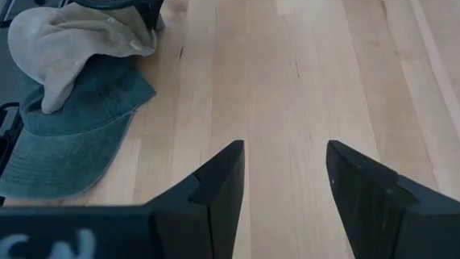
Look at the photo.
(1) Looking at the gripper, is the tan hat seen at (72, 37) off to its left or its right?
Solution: left
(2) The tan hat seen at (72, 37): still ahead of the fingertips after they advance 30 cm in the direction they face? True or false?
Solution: False
